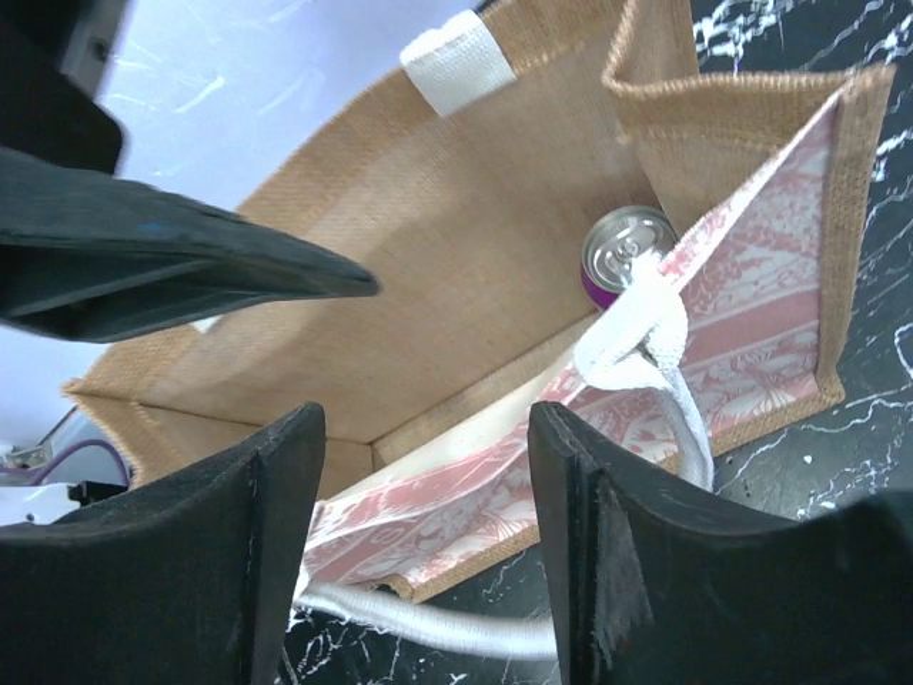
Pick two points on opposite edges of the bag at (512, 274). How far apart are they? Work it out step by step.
Real span ≈ 30.1 cm
Endpoints: (130, 456), (887, 96)
Span in pixels = √((887 - 130)² + (456 - 96)²) = 838 px
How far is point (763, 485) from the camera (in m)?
0.35
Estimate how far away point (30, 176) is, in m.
0.09
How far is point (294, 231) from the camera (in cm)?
27.3
